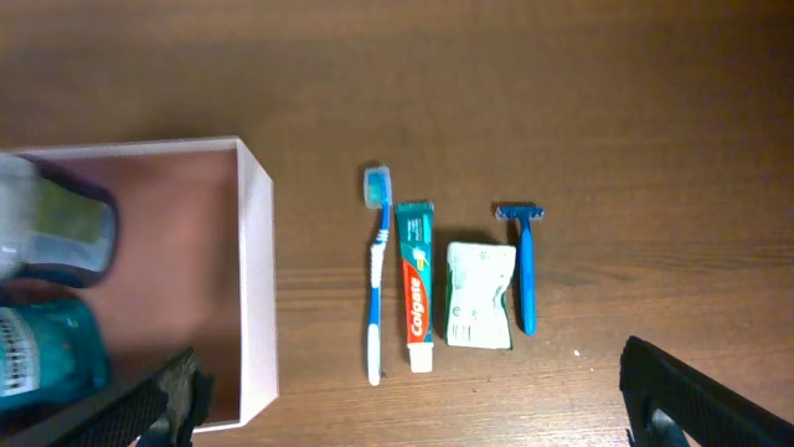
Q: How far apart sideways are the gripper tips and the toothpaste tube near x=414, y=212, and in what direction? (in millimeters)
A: right 18
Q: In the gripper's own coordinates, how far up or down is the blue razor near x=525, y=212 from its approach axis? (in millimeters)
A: down 74
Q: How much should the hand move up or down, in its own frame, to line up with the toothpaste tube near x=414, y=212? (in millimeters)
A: down 73
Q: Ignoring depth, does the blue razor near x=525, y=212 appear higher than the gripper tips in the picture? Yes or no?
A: yes
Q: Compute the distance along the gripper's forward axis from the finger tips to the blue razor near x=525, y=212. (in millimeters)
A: 267
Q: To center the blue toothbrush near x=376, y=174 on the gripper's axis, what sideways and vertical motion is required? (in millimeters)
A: left 18, down 42
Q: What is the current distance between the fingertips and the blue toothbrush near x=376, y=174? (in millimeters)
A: 284
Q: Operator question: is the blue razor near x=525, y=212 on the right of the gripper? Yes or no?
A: yes
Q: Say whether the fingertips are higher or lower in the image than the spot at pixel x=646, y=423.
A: higher
